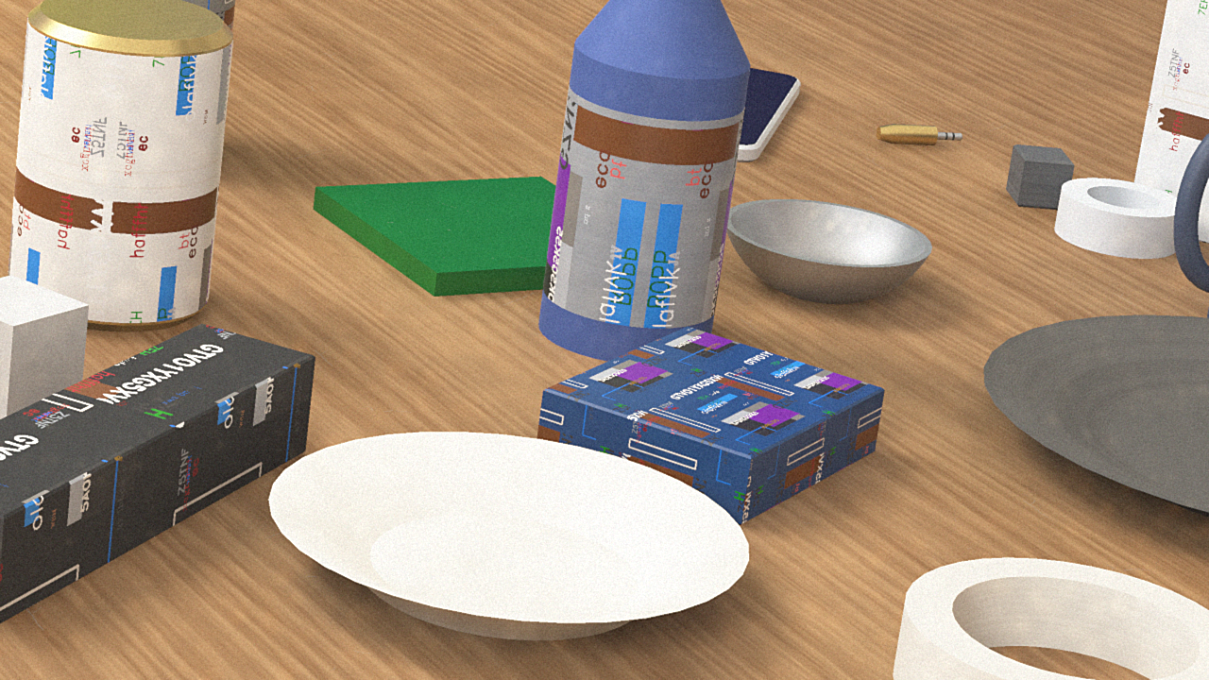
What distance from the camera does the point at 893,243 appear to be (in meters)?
1.467

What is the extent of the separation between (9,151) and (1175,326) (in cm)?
48.4

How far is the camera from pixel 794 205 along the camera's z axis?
1.479 m

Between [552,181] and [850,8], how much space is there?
41.9cm

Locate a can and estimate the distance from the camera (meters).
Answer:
(121,157), 1.271 meters

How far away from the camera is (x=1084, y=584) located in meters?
1.124

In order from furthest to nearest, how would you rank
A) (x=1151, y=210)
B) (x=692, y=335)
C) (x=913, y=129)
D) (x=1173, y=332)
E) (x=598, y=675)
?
(x=913, y=129)
(x=1151, y=210)
(x=1173, y=332)
(x=692, y=335)
(x=598, y=675)

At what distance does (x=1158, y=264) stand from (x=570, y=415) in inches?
16.22

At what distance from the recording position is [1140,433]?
1.323 m

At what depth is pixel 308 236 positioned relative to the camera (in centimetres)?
143.1

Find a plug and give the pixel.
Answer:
(913, 134)

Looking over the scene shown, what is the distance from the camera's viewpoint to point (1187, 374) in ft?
4.534

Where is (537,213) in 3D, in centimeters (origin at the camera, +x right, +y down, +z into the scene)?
(-2.7, -5.2, 146.6)

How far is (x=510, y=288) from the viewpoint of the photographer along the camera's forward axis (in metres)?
1.397

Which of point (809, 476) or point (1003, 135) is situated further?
point (1003, 135)

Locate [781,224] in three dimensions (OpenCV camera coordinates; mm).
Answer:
(73, -48, 1476)

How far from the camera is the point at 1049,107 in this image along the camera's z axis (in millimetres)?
1775

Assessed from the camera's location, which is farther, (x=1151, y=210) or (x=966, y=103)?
(x=966, y=103)

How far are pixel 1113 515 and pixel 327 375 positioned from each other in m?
0.284
